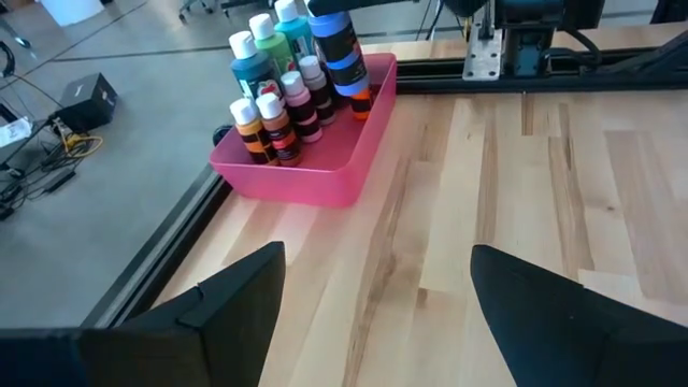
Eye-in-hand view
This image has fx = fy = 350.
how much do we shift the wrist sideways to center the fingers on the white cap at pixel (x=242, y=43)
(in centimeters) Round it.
left 13
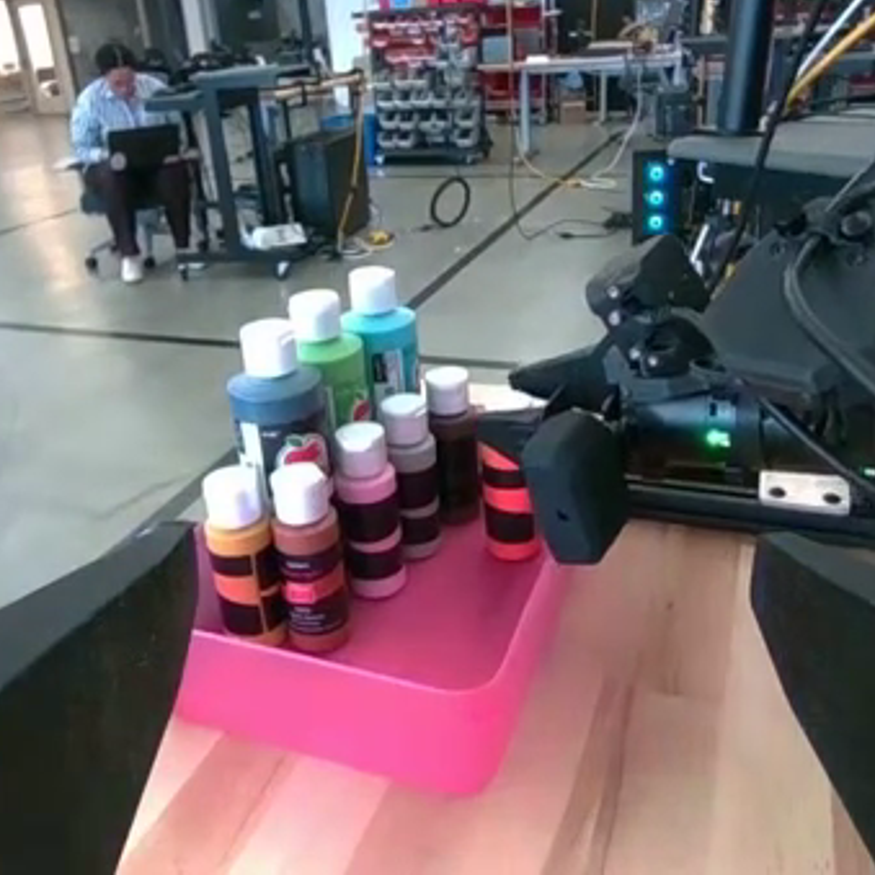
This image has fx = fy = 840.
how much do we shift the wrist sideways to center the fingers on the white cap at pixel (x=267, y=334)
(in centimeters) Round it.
left 8
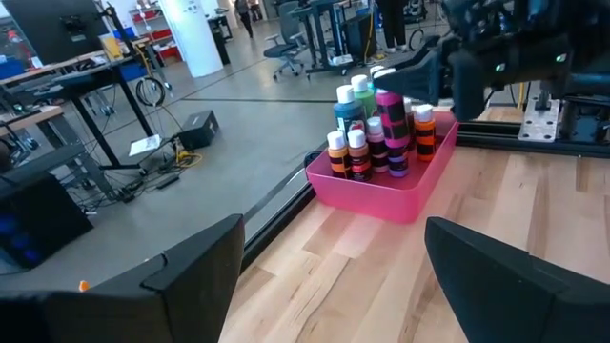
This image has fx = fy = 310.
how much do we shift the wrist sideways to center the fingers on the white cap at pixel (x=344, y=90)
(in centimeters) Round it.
right 5
